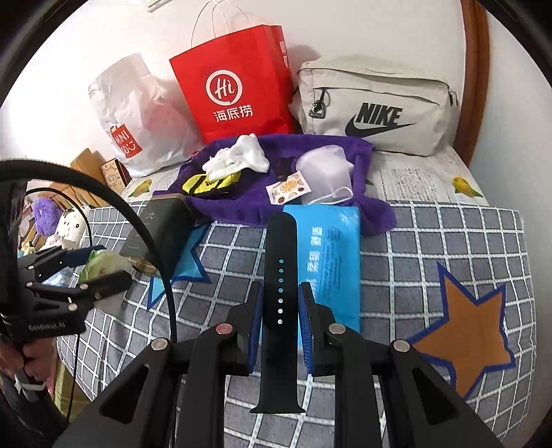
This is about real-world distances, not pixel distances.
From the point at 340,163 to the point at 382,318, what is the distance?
0.739ft

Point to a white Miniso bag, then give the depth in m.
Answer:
[138,117], 0.344 m

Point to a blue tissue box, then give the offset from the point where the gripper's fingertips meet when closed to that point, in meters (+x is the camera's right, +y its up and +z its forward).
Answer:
[328, 255], offset (0.043, 0.017, 0.062)

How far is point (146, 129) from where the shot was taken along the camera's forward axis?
0.371m

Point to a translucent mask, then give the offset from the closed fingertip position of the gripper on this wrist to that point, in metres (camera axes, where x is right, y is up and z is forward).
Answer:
(328, 169), offset (0.071, 0.134, 0.175)

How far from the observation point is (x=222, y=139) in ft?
1.468

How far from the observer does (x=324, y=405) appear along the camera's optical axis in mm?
151

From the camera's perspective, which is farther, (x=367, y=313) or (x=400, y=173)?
(x=400, y=173)

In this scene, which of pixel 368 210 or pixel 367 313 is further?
pixel 368 210

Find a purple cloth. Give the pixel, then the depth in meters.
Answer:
(242, 203), 0.286 meters

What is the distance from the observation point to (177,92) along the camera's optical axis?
1.569 feet

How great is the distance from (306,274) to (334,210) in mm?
81

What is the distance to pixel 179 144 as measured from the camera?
454 millimetres

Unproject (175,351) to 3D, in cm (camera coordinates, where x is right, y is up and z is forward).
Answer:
(-4.2, -4.6, 6.7)

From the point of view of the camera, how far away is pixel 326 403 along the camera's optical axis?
0.500 ft

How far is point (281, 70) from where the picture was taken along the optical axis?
339 millimetres

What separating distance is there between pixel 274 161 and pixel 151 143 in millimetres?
305

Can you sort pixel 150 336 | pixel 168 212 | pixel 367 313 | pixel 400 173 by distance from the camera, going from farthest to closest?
pixel 400 173 → pixel 168 212 → pixel 150 336 → pixel 367 313

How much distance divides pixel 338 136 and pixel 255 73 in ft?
0.676

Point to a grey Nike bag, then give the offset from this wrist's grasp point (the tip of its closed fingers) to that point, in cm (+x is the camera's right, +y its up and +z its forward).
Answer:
[376, 107], offset (17.8, 27.3, 18.5)

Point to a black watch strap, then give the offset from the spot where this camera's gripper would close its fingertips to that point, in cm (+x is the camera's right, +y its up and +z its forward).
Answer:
[280,262], offset (-0.1, 1.9, 0.2)

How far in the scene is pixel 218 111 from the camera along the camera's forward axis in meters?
0.404

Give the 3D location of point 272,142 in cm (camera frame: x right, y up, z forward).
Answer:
(-1.6, 19.2, 41.4)
